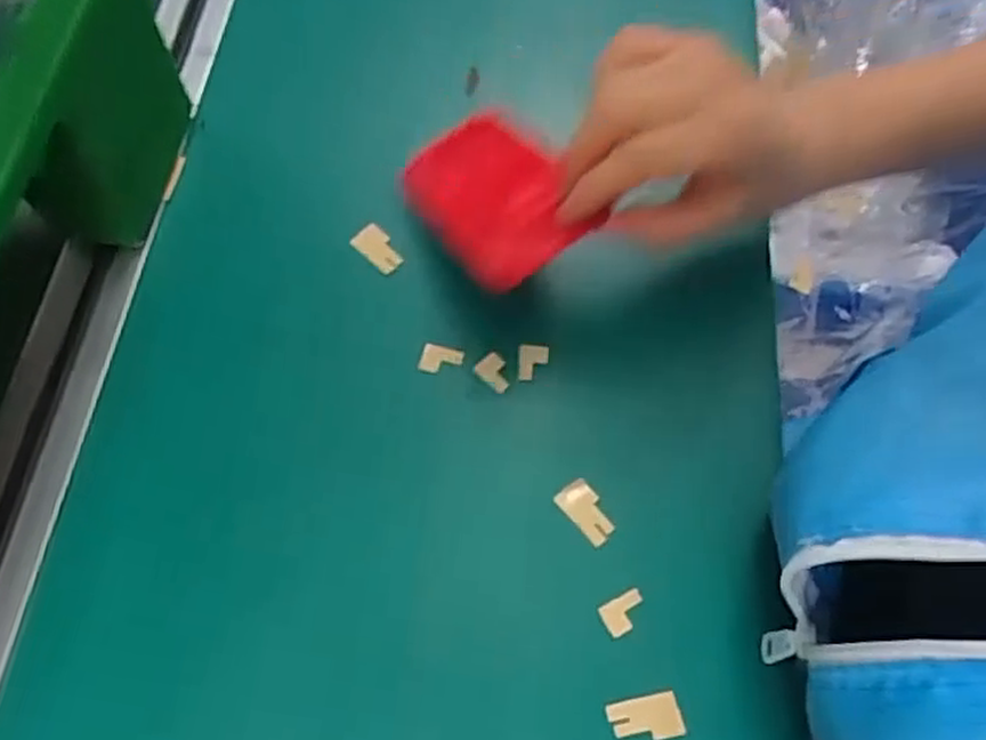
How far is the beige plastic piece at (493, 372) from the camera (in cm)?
38.1
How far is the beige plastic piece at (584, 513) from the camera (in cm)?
35.4
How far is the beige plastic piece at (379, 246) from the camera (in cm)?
41.3
